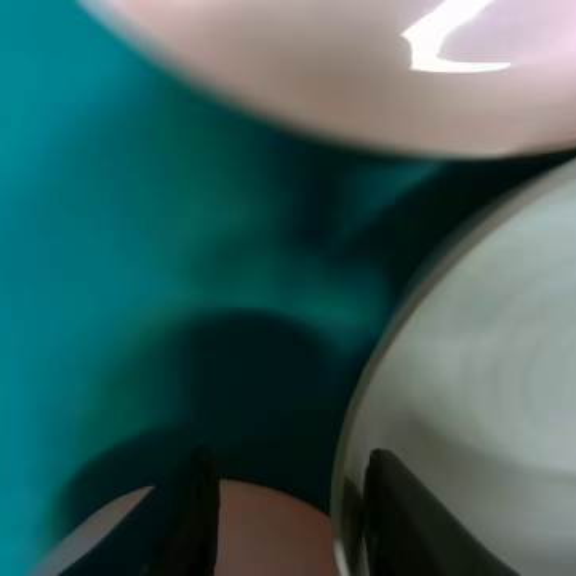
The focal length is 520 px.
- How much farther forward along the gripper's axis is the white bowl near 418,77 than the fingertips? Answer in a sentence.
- The approach-axis offset between the TCP and the white bowl near 418,77 is 0.041 m.
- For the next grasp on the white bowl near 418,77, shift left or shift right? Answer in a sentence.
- The white bowl near 418,77 lies to the gripper's right.
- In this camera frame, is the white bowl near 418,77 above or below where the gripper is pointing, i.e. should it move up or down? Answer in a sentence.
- Aiming the end effector at the white bowl near 418,77 requires, in the camera image, a move up.
